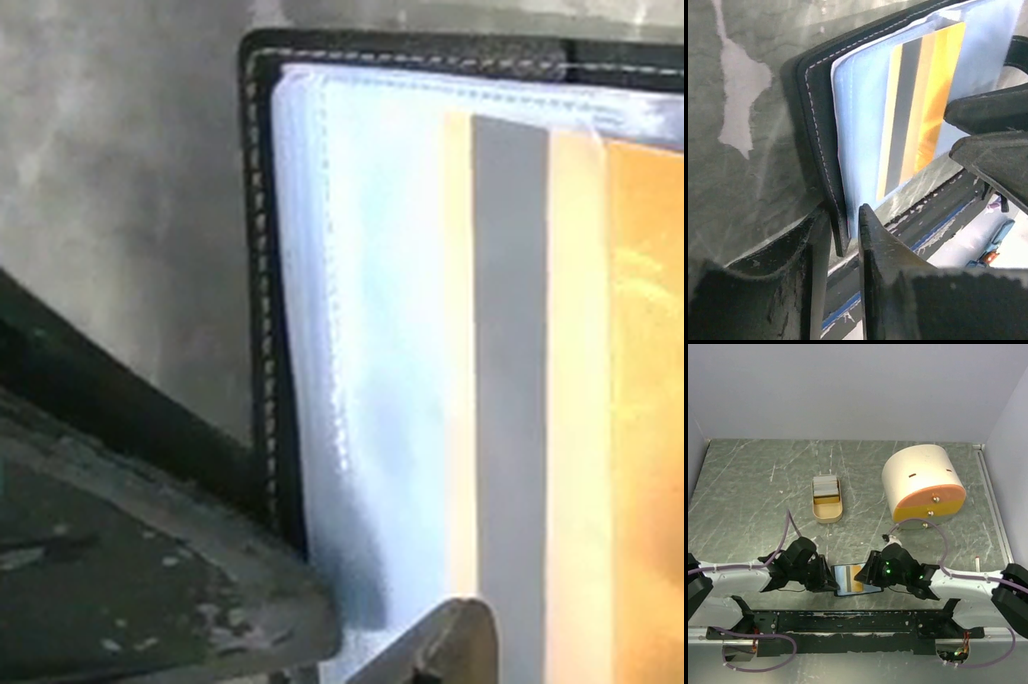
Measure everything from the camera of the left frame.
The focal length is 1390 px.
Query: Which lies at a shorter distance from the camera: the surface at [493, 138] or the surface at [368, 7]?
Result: The surface at [493, 138]
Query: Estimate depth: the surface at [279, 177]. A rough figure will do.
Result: 0.20 metres
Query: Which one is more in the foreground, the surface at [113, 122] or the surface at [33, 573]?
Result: The surface at [33, 573]
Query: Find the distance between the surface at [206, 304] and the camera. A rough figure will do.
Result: 0.25 metres
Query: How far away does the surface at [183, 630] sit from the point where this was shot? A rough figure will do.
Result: 0.20 metres
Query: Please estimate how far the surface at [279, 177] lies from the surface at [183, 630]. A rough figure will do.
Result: 0.06 metres
